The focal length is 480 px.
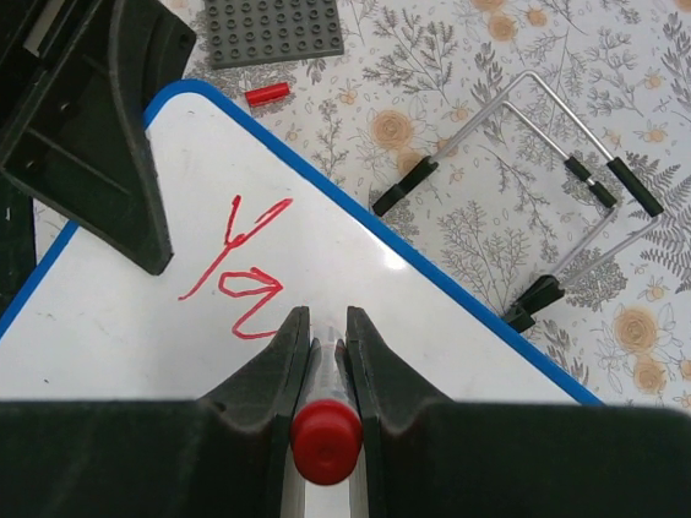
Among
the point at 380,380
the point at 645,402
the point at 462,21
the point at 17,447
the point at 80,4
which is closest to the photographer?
the point at 17,447

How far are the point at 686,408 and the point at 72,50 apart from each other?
0.524 m

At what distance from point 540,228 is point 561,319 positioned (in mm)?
85

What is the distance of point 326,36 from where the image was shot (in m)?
0.462

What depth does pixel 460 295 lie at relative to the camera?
187mm

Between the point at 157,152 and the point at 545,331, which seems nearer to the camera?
the point at 157,152

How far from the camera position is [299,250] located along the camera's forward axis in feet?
0.655

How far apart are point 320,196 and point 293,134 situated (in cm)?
27.2

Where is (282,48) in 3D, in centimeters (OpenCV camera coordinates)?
(-6.0, -20.0, 45.3)

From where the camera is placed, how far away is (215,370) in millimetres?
206

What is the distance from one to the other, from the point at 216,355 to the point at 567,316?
0.345 metres

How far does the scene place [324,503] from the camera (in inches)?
7.90

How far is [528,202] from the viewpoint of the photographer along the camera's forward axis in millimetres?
453

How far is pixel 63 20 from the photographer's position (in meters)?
0.186

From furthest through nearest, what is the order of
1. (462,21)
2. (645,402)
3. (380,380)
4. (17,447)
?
(462,21) → (645,402) → (380,380) → (17,447)

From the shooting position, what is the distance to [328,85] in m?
0.462

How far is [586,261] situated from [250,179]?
0.360 m

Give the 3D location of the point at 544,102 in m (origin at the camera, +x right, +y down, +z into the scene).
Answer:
(0.195, -0.154, 0.472)

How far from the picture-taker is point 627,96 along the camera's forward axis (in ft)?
1.572

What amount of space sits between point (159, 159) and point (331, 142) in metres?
0.259

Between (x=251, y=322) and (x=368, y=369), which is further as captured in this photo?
(x=251, y=322)

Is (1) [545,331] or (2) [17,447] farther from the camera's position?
(1) [545,331]

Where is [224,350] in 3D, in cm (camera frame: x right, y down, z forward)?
(-5.2, 3.9, 20.5)
